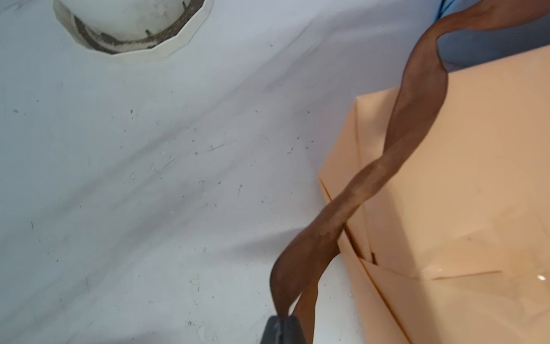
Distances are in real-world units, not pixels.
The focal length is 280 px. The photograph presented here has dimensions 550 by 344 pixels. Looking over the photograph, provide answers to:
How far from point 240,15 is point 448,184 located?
26.8cm

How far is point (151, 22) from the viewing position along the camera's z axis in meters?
0.275

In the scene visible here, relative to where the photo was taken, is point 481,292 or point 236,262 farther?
point 236,262

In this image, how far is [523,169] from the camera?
103 millimetres

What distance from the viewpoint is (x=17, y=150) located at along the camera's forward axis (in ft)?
0.907

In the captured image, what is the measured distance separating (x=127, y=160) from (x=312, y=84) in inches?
7.41

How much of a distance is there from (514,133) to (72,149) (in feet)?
1.091

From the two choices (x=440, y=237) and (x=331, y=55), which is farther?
(x=331, y=55)

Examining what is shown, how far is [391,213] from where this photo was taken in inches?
4.36

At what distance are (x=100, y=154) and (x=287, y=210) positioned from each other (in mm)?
183

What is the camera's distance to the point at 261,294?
228 mm

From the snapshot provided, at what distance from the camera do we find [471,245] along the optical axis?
0.327 feet

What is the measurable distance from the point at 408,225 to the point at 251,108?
196mm

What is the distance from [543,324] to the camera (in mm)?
91

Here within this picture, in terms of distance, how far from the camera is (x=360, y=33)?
0.920ft

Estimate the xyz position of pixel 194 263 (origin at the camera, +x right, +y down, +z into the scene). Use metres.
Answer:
(-0.068, 0.073, 0.238)

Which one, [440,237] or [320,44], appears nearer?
[440,237]

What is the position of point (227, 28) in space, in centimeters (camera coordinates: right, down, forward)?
(-4.8, -14.0, 29.2)

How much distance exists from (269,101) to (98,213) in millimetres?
182

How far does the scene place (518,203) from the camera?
101mm

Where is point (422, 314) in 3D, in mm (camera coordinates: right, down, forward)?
(57, 52, 104)

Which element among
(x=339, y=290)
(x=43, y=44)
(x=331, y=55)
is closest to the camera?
(x=339, y=290)

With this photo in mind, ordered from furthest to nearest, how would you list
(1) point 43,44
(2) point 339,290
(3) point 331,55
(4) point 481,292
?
1. (1) point 43,44
2. (3) point 331,55
3. (2) point 339,290
4. (4) point 481,292
